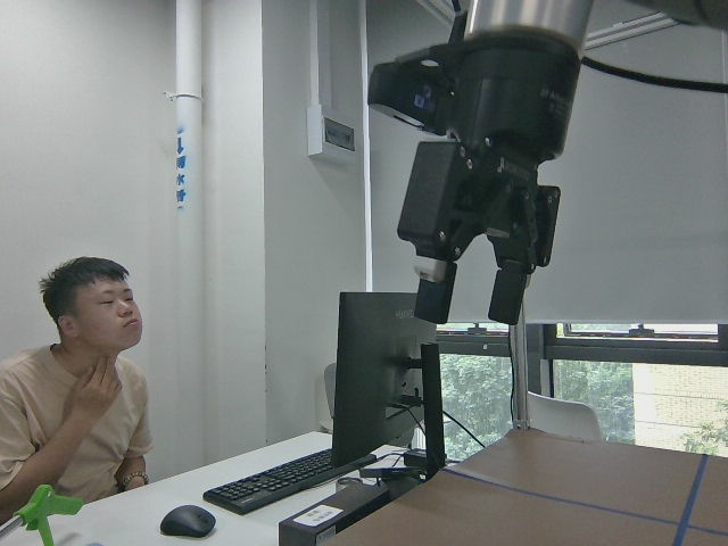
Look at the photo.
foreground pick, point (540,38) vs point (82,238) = point (540,38)
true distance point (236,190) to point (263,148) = 0.23 meters
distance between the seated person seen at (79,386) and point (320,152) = 1.65 meters
